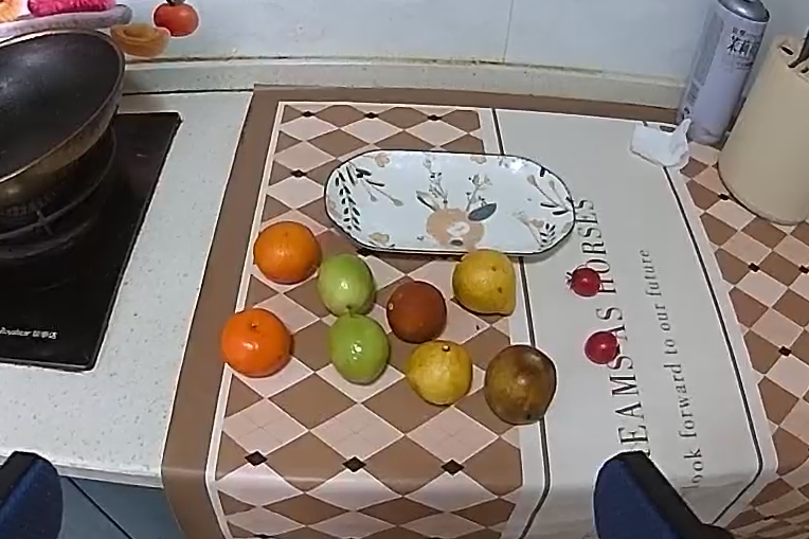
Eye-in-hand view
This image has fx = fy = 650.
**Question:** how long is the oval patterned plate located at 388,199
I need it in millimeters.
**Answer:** ~277 millimeters

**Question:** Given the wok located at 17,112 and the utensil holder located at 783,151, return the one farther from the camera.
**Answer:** the wok

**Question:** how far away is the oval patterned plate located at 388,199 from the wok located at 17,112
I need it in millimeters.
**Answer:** ~481 millimeters

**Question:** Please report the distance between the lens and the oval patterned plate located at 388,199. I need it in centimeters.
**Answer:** ~72.6 centimeters

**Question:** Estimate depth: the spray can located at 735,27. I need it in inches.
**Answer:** ~26.0 inches

